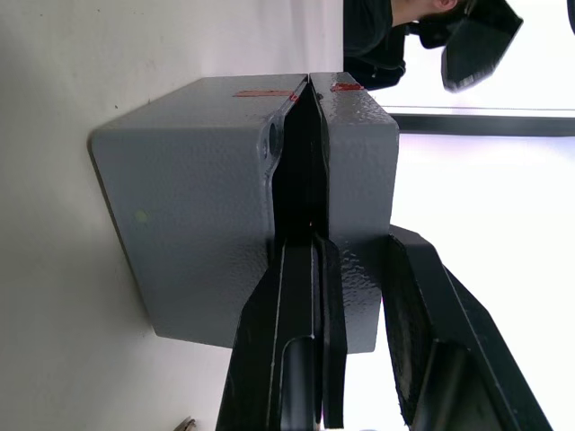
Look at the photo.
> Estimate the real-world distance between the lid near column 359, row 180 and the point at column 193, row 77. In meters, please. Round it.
0.08 m
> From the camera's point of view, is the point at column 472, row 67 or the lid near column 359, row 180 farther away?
The point at column 472, row 67
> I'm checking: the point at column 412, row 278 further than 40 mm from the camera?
Yes
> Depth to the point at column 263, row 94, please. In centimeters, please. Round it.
10 cm
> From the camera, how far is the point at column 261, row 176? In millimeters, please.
78 mm
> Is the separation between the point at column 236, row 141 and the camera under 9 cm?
Yes
